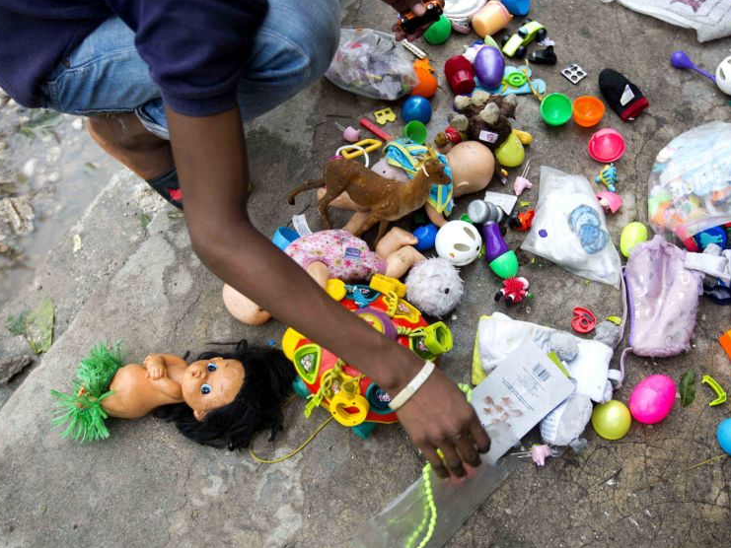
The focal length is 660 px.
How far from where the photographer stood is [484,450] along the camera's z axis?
1717mm

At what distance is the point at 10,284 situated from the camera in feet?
10.8

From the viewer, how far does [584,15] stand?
3.07m

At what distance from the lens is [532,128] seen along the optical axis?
109 inches

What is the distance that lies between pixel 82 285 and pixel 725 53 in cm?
304

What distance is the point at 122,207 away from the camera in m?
3.13

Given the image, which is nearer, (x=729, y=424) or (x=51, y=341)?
(x=729, y=424)

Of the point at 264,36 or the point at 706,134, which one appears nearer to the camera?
the point at 264,36

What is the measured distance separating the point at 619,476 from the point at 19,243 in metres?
2.91

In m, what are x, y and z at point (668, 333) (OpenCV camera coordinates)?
(1.04, 0.20, 2.17)

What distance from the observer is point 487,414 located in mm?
2113

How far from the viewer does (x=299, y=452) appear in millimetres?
2224

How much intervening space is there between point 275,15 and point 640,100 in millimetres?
1600

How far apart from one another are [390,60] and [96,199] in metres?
1.52

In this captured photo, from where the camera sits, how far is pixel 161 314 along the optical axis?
2.57 metres

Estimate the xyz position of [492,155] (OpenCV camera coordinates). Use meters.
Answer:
(0.50, -0.47, 2.58)

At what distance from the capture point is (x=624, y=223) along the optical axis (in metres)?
2.51

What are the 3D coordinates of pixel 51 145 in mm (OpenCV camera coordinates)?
(-1615, -667, 3621)

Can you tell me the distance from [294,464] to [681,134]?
6.55ft

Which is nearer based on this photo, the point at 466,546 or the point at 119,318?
the point at 466,546

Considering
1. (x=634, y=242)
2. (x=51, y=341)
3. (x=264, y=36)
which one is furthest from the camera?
(x=51, y=341)

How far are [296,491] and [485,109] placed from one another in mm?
1547

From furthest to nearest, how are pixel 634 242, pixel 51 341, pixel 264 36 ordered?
pixel 51 341 → pixel 634 242 → pixel 264 36
